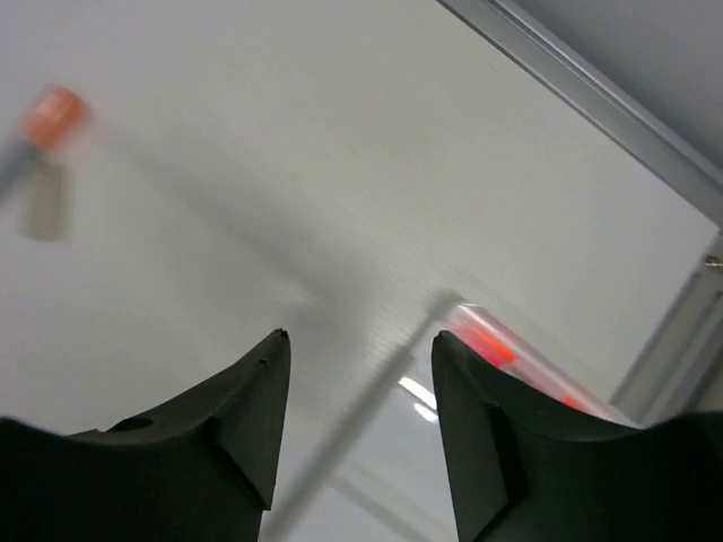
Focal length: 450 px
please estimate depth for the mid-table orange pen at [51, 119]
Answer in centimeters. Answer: Approximately 30.4 cm.
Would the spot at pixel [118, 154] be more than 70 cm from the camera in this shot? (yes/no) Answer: No.
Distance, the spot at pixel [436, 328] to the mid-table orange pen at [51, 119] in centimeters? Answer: Approximately 30.8 cm.
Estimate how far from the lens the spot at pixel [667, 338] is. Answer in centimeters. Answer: Approximately 37.1 cm.
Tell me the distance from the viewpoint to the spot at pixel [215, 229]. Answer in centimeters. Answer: Approximately 31.6 cm.
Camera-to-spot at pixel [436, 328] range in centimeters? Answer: Approximately 32.8 cm.
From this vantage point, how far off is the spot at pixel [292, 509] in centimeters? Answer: Approximately 31.5 cm.
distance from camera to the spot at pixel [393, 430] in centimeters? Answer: Approximately 32.6 cm.
